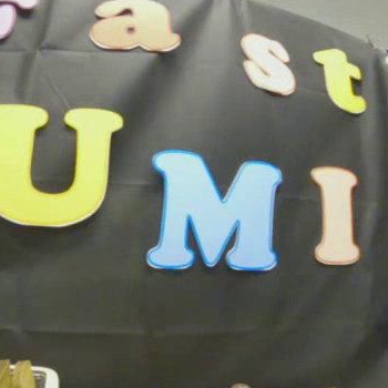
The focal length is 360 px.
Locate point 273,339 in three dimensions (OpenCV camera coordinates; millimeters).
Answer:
(250, 433, 901)

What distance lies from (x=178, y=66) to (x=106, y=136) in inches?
12.87

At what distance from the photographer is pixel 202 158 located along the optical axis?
919 millimetres

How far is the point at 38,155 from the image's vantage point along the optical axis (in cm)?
80.5

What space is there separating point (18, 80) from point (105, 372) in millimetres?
910

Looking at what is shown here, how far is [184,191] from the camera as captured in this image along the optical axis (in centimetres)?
88.9

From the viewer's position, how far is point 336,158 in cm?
100.5

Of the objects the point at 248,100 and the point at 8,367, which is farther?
the point at 248,100

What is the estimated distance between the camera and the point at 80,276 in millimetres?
788

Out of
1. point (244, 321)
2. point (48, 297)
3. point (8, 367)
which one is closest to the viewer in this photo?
point (8, 367)

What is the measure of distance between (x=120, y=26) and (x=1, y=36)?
1.133ft

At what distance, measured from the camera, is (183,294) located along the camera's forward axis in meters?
0.860

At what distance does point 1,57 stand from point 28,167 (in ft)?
1.260

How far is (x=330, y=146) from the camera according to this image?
39.58 inches

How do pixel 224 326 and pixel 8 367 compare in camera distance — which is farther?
pixel 224 326

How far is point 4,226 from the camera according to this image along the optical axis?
2.431 feet

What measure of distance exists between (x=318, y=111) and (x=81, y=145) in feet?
2.326

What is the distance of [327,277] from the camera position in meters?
0.966

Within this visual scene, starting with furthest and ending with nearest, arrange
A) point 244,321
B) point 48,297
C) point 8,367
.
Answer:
point 244,321 → point 48,297 → point 8,367

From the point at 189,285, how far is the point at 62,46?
81.2 cm

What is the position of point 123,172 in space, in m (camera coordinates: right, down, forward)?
(-0.171, -0.061, 0.860)

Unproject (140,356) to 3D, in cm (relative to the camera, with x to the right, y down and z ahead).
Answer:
(-11.4, 46.6, 81.0)
